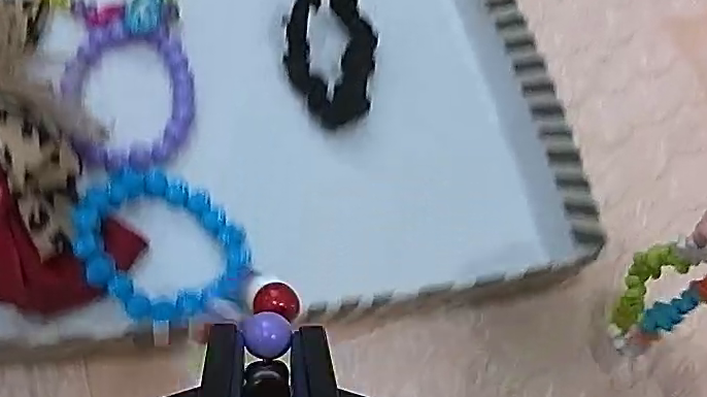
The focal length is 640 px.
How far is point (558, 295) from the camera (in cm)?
25.3
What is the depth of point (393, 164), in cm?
26.6
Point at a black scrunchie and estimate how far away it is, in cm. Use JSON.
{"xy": [341, 105], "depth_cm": 26.3}
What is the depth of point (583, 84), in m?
0.31
